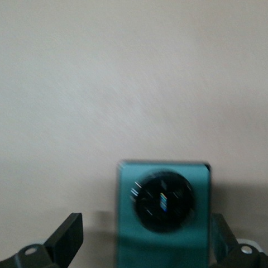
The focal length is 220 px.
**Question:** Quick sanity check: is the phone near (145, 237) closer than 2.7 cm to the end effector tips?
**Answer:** yes

